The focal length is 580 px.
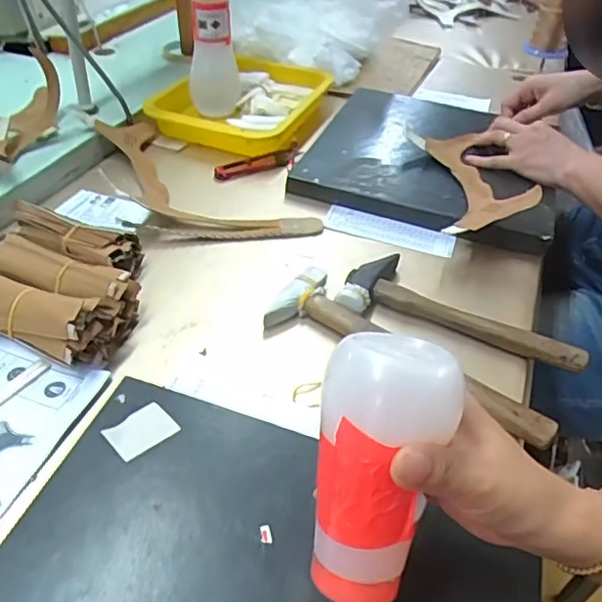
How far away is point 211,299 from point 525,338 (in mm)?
281

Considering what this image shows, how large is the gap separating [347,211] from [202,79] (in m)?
0.32

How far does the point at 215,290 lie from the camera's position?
0.54 metres

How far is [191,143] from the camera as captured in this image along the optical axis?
29.52 inches

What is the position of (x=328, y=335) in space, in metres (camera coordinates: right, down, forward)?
(0.025, 0.031, 0.509)

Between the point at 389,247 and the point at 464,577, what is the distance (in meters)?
0.35

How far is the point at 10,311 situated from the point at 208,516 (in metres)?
0.24

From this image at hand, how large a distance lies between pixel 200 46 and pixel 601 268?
0.59 m

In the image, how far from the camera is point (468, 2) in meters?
1.32

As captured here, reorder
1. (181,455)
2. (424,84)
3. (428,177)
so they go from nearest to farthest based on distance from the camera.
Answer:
(181,455)
(428,177)
(424,84)

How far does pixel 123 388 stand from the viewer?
421 mm

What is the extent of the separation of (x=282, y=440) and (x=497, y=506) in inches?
6.46

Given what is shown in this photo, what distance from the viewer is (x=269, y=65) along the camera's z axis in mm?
876

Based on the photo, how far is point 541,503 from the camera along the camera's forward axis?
284 millimetres

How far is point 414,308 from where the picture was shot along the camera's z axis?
1.728ft

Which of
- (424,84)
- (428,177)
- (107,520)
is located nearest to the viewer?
(107,520)

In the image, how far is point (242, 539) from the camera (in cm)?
34.6

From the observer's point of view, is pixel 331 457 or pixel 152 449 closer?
pixel 331 457

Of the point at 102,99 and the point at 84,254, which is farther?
the point at 102,99

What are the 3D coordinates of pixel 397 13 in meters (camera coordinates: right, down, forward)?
(0.152, -0.454, 0.911)

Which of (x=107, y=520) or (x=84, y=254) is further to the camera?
(x=84, y=254)

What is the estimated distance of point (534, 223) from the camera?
0.58 metres

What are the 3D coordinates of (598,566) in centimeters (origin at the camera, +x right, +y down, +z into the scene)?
(15.4, 13.7, 29.8)
